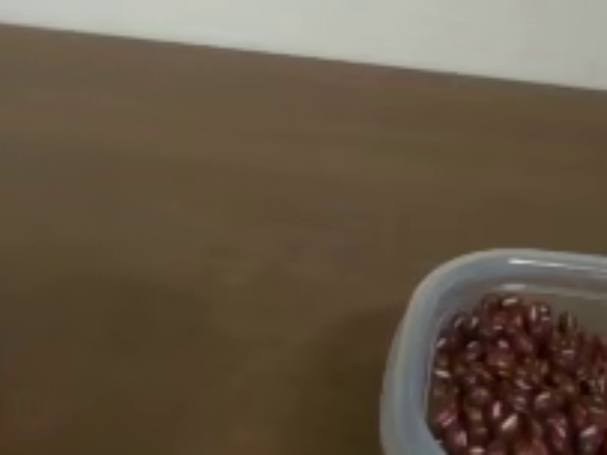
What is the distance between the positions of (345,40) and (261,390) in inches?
12.60

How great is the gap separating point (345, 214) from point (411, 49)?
18.9 cm

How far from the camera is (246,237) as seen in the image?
1.479 ft

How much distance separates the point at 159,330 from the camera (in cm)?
39.2

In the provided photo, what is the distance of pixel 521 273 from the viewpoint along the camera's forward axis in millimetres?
308

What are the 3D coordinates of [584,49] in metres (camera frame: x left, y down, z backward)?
(-0.177, -0.112, -0.596)

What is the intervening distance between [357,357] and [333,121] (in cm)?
20.6

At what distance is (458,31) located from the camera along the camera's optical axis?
0.61 meters

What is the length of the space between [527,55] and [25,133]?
30.7cm

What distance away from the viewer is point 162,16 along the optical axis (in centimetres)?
64.1

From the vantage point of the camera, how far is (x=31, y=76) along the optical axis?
591 mm

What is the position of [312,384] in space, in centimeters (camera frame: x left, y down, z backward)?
(-0.4, 5.8, -36.7)

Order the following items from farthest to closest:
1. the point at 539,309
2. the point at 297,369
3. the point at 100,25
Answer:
the point at 100,25
the point at 297,369
the point at 539,309

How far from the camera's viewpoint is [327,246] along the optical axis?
17.55 inches

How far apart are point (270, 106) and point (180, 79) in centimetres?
6.6

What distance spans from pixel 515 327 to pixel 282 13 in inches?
14.75

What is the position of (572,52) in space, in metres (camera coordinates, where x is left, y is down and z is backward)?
(-0.170, -0.110, -0.598)

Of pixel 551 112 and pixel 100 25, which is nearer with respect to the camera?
pixel 551 112

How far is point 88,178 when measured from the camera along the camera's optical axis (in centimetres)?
49.1

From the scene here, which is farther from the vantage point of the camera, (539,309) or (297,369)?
(297,369)

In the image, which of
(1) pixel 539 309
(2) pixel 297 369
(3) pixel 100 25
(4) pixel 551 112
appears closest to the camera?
(1) pixel 539 309

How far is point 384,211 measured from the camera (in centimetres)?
47.3
